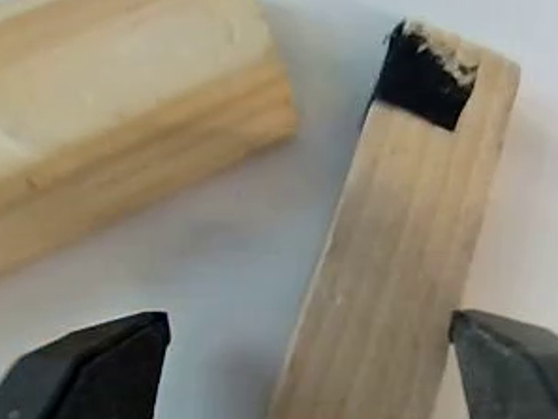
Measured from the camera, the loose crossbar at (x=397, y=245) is 10.4 cm away.
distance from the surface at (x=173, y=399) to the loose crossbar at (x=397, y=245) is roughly 5.0 cm
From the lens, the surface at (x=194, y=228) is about 11.7 cm away.
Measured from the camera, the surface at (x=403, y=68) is 11.9 cm away.
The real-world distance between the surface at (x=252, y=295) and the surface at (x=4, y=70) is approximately 5.7 cm.
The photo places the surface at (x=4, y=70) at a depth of 10.6 cm.
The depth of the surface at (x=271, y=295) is 11.2 cm.
